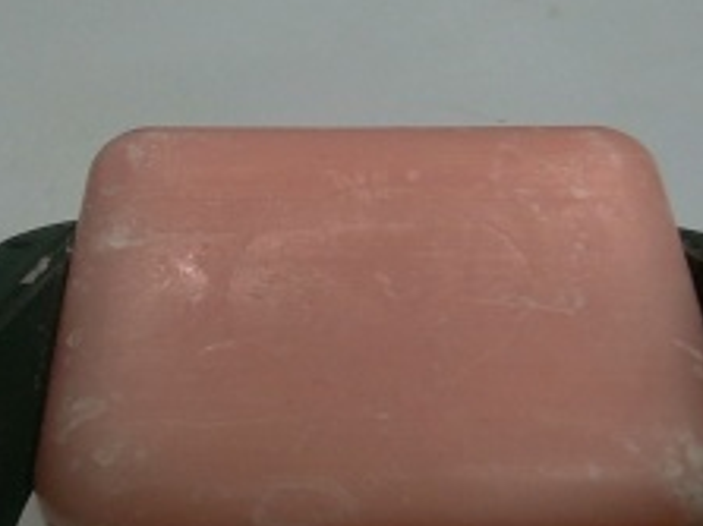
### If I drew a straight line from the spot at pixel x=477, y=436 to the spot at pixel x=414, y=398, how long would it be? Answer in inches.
0.3 in

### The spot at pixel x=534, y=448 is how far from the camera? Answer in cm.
7.2 cm

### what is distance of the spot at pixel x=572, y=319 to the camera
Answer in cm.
7.8 cm

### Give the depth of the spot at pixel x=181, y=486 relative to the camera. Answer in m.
0.068 m

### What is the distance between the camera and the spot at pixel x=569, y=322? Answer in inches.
3.1 in

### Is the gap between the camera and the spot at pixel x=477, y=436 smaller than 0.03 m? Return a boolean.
false

